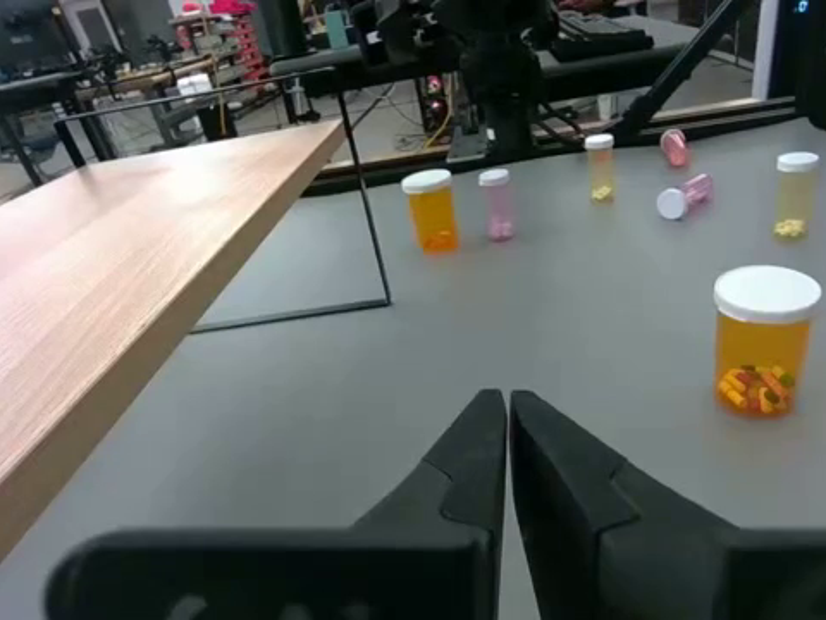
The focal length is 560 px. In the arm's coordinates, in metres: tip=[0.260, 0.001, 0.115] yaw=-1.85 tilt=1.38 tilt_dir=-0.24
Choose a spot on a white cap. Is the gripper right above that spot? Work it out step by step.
White cap: at (766, 293)
Going straight down, the gripper lands: below the image
Offset right in the image ≈ 0.159 m
Offset up in the image ≈ 0.212 m
Image right, in the arm's axes = (cos(yaw), sin(yaw)) = (cos(-1.85), sin(-1.85)) = (-0.276, -0.961)
Image up, in the arm's axes = (-sin(yaw), cos(yaw)) = (0.961, -0.276)
Move = offset right · image right + offset up · image up = 0.159 · (-0.276, -0.961) + 0.212 · (0.961, -0.276) = (0.160, -0.211) m
New position = tip + move = (0.260, 0.001) + (0.160, -0.211) = (0.420, -0.210) m
Length of the move = √(0.160² + (-0.211)²) = 0.265 m
Lined up (within 0.02 m)? 0.265 ≥ 0.02, so no
